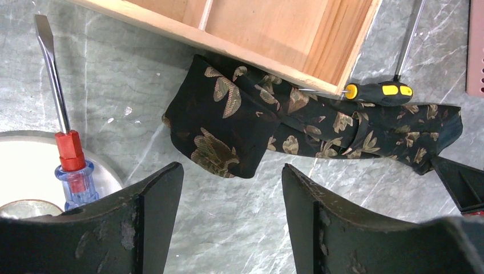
(1) How far to go forward till I'm level with the wooden tray seen at (298, 37), in metres? Number only.
Solution: 0.113
(2) Is the wooden tray seen at (298, 37) on the gripper's right or left side?
Solution: right
(3) Looking at the image, how far left or right of the fingertips is the blue-and-red screwdriver seen at (75, 170), in metres?
Solution: 0.093 left
